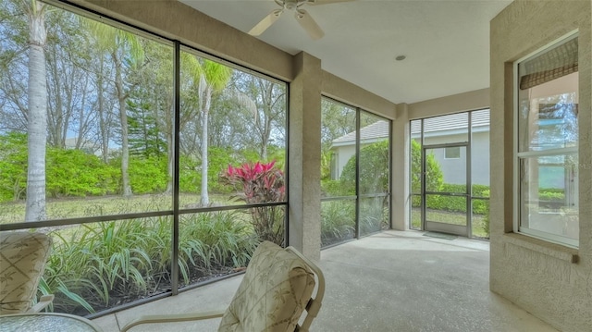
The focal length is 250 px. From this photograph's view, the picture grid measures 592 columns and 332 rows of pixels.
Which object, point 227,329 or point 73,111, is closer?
point 227,329

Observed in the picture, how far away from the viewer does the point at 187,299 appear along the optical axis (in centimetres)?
264

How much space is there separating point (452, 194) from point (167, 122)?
5630mm

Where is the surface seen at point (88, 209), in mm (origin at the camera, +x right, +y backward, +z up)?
(-1888, -2275, -395)

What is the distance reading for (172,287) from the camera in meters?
2.72

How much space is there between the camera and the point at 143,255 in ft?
8.60

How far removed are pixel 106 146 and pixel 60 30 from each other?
104 cm

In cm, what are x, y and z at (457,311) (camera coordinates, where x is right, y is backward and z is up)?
(157, -244, -141)

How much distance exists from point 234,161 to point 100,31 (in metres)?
1.88

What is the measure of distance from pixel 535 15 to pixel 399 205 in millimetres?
4300

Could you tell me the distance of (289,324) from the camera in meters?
0.94

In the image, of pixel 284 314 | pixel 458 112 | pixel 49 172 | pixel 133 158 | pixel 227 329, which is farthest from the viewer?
pixel 458 112

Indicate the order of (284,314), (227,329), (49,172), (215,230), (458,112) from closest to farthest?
(284,314)
(227,329)
(49,172)
(215,230)
(458,112)

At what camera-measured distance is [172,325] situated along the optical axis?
2170 millimetres

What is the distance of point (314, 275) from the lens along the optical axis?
3.30 feet

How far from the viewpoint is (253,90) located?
11.7ft

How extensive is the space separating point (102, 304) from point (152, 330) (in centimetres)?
68

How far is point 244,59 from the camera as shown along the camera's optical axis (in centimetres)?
316

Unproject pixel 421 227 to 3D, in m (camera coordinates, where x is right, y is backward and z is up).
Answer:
(2.97, -5.92, -1.44)

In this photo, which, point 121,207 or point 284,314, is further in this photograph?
point 121,207

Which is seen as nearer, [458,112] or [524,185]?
[524,185]

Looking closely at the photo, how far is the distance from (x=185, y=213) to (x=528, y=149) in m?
3.75

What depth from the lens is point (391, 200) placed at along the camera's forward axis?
605 cm
